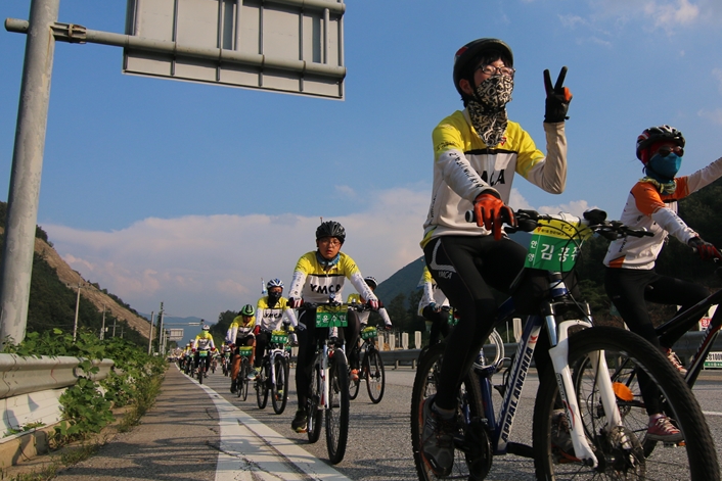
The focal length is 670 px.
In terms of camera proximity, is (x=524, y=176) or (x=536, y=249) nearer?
(x=536, y=249)

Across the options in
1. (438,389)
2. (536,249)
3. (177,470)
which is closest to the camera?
(536,249)

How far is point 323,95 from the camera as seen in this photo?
33.9 ft

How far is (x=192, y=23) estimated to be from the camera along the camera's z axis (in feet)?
31.9

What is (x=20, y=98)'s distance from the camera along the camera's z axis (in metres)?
8.21

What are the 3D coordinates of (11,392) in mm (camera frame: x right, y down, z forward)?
(-2377, 1038, 4926)

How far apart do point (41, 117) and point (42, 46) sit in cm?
95

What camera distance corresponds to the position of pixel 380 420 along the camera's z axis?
7.31m

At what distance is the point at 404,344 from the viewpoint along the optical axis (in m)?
26.7

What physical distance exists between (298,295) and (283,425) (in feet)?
6.11

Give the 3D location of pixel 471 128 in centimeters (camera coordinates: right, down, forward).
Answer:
(55, -56, 324)

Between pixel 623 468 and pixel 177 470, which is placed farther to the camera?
pixel 177 470

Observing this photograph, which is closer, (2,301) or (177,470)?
(177,470)

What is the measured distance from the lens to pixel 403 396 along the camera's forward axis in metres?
10.5

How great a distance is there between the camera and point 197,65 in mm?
9754

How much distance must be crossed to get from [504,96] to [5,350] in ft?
15.3

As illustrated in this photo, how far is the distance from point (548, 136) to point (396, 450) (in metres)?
2.97

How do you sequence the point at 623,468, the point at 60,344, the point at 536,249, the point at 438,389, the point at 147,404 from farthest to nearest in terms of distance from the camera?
the point at 147,404
the point at 60,344
the point at 438,389
the point at 536,249
the point at 623,468

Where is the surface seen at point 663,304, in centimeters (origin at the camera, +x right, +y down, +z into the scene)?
(183, 39, 389)

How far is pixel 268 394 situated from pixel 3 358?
6.38 metres

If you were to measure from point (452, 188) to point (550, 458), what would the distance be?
3.76ft

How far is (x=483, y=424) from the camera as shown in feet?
9.09

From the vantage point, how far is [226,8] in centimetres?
993
